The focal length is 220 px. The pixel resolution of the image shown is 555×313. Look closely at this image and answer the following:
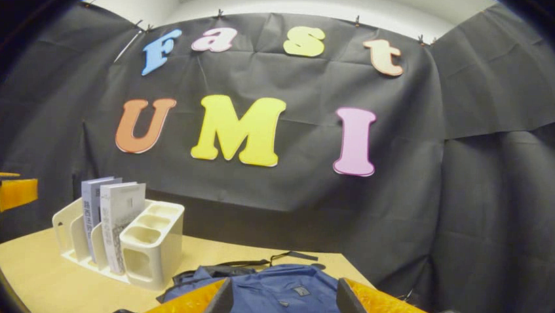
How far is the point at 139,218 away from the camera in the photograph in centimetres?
45.2

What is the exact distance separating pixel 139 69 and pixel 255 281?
132.1cm

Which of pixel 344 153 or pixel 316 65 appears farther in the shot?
pixel 316 65

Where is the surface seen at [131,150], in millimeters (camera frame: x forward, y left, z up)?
(849, 682, 77)

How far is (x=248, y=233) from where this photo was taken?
78.5 centimetres

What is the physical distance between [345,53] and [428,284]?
1256 mm

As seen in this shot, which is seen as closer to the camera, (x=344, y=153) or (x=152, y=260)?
(x=152, y=260)

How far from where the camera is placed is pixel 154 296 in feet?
1.056

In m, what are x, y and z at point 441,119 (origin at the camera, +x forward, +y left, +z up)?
(0.753, -0.716, 0.240)

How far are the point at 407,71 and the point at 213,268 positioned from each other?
3.904 ft

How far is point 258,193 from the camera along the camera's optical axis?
0.797 meters

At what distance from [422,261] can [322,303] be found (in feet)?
2.148

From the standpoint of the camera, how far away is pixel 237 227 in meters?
0.786

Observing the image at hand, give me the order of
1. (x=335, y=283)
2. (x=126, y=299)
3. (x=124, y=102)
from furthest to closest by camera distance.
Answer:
(x=124, y=102) > (x=335, y=283) > (x=126, y=299)

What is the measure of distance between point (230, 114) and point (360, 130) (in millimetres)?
523

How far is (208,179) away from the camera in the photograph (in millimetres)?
816

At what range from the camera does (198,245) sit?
70.9 centimetres

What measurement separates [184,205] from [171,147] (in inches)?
11.07

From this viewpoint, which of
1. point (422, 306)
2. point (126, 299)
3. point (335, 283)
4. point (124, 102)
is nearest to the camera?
point (126, 299)

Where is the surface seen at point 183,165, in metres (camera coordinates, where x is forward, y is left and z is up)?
(0.831, 0.383, -0.023)

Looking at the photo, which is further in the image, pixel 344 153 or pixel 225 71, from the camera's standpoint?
pixel 225 71

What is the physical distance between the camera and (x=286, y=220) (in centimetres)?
78.2

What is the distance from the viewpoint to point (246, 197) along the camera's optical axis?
79.4 centimetres
